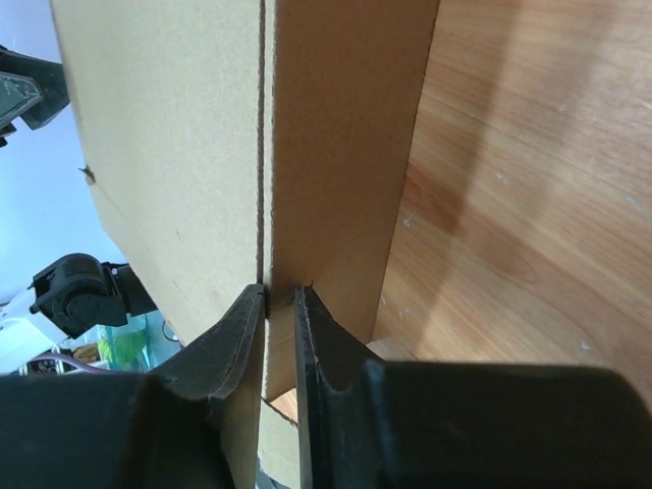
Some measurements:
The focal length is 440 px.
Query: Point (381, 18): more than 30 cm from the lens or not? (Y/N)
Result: N
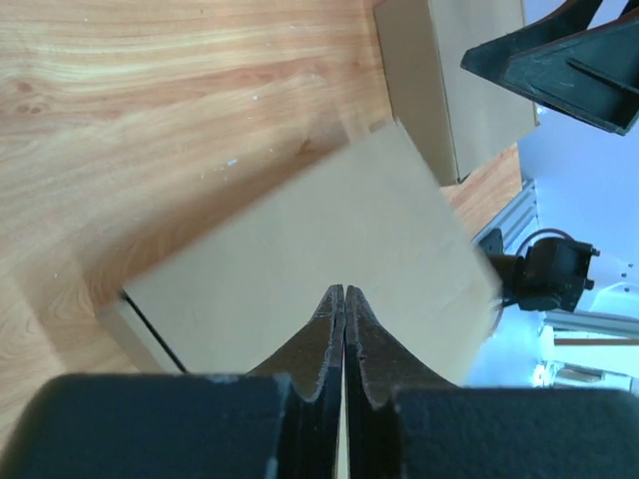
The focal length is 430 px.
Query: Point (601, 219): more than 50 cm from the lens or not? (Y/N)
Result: Y
